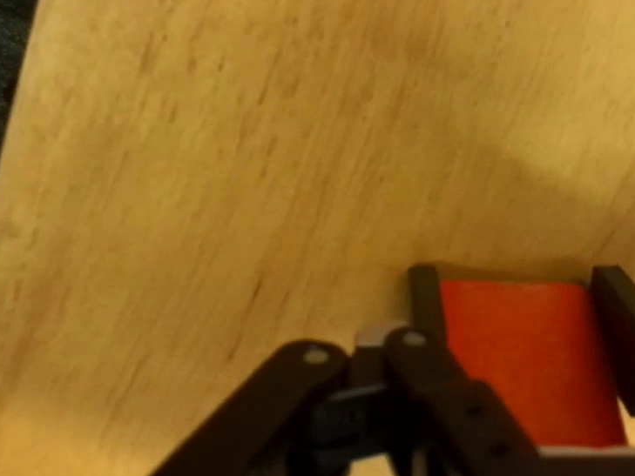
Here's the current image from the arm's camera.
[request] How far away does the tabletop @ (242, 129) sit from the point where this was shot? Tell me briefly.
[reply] 15.8cm.
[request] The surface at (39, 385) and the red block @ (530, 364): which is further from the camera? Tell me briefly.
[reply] Probably the surface at (39, 385).
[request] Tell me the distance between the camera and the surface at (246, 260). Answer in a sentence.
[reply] The camera is 16.6cm from the surface at (246, 260).
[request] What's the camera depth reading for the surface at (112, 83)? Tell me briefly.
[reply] 15.6cm, roughly.
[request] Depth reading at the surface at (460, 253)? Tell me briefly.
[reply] About 16.3cm.
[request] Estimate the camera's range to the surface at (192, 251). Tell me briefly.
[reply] 16.6cm.
